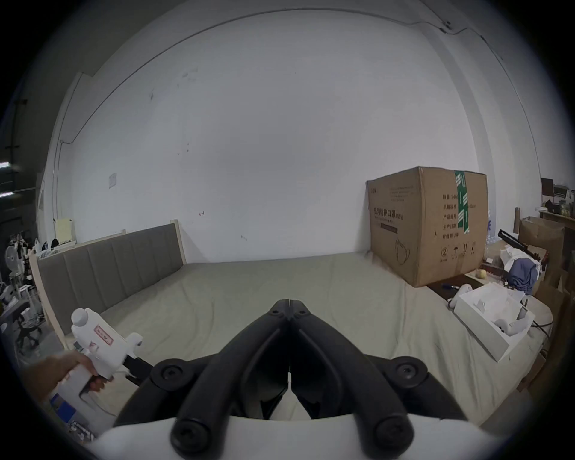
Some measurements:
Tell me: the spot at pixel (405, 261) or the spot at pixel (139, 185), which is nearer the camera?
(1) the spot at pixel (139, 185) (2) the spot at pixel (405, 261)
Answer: (2)
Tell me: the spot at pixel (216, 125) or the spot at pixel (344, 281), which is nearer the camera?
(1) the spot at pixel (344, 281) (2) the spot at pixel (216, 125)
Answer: (1)
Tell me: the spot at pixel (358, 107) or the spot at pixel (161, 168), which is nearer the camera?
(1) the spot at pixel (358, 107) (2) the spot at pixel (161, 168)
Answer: (1)
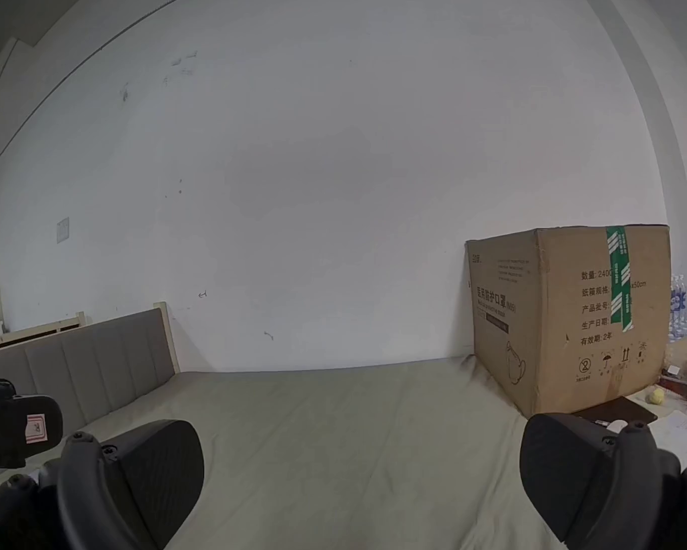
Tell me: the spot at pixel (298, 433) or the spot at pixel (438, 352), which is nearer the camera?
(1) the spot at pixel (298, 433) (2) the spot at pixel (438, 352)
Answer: (1)
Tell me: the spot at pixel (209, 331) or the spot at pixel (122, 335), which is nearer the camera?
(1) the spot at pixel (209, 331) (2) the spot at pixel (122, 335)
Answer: (2)
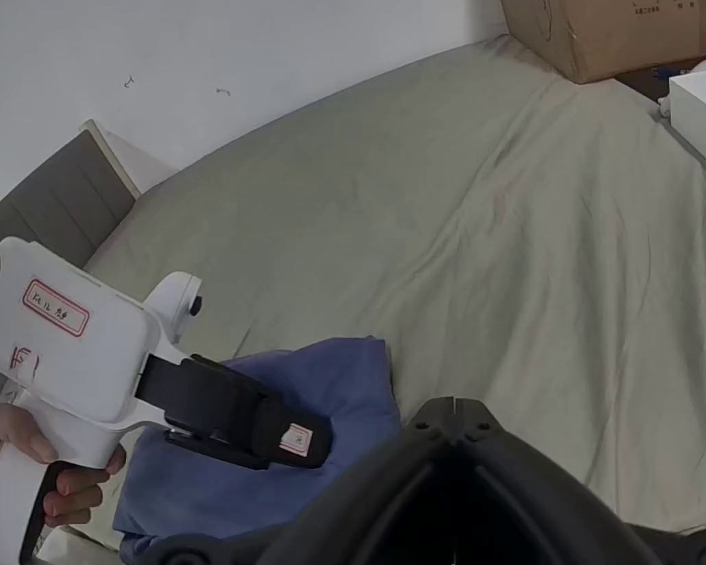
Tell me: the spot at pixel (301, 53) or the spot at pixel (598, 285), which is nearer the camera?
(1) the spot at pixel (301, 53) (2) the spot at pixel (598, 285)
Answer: (2)
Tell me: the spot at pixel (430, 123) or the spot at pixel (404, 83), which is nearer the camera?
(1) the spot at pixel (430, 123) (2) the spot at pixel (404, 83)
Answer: (1)
